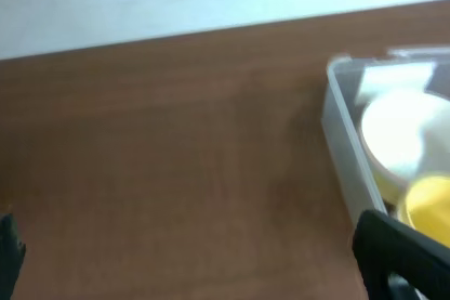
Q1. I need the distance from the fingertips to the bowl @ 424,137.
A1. About 16 inches straight-line.

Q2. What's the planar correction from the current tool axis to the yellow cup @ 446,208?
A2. It's 8 inches right and 5 inches down.

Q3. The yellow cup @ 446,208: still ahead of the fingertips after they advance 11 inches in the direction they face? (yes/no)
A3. no

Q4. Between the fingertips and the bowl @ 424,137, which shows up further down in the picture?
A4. The fingertips are further down in the picture.

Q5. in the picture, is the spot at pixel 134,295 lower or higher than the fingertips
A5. The spot at pixel 134,295 is lower in the picture.

